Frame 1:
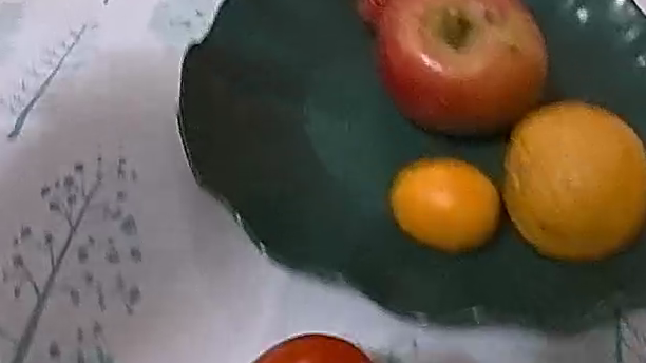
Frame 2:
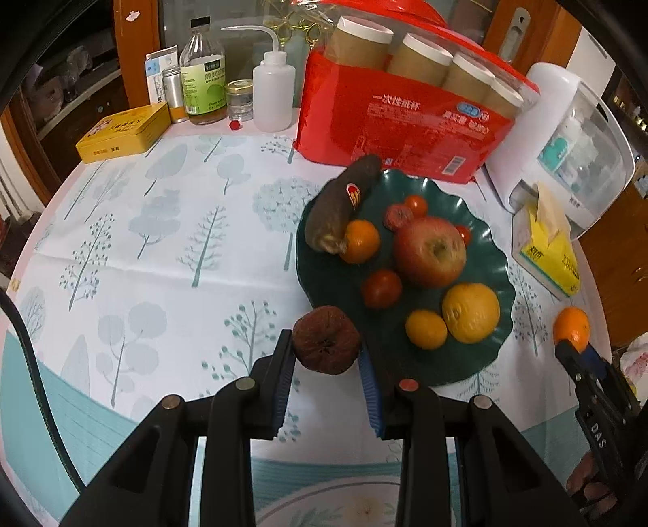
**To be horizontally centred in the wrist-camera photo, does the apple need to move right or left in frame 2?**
left

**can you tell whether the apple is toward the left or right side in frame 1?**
right

